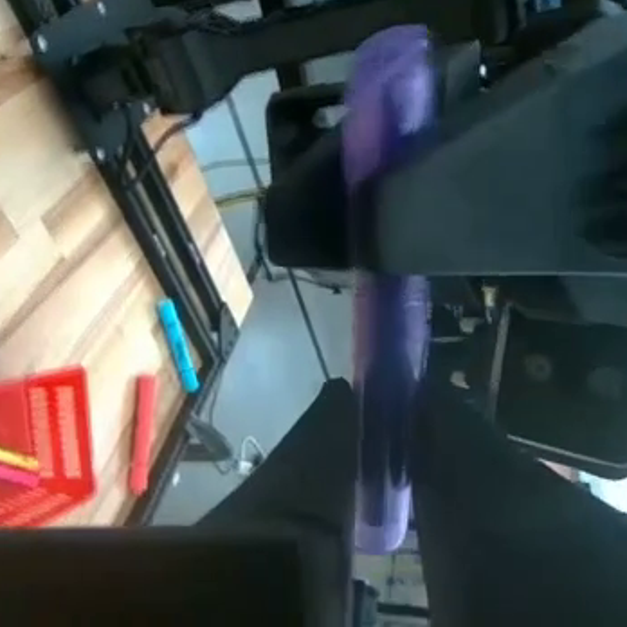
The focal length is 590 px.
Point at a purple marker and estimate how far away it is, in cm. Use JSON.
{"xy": [391, 78], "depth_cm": 8.3}
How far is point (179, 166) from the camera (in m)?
0.743
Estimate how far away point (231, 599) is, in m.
0.036
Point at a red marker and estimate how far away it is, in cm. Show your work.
Position in the image: (148, 382)
Opposite edges: (138, 494), (147, 375)
Size in the image = sqrt((147 - 138)^2 + (494 - 375)^2) = 119 px
Real size ≈ 12.7 cm
Depth = focal length * real size / size in the image = 590 * 12.7 / 119 = 63.0 cm
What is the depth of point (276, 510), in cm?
6.0
